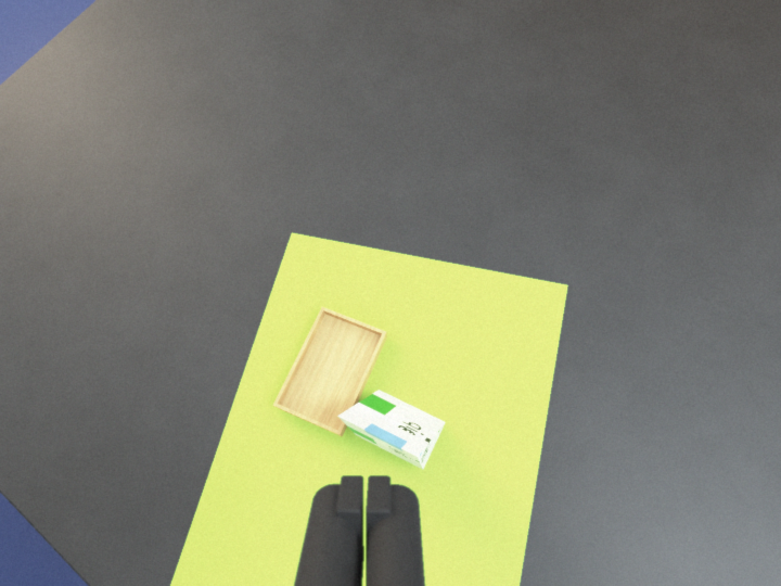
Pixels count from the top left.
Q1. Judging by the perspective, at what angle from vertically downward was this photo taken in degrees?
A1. 22

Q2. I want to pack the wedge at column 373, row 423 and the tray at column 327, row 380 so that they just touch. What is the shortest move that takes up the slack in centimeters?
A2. 0.8

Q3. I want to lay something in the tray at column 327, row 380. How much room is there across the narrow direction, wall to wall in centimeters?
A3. 4.9

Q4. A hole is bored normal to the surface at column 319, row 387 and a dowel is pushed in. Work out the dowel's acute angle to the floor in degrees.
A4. 90

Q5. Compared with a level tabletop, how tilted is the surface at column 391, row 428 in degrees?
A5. 64

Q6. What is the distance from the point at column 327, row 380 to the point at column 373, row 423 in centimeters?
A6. 8.3

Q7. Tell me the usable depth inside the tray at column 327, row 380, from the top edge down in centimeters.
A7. 0.8

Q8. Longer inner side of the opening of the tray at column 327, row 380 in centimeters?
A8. 7.7

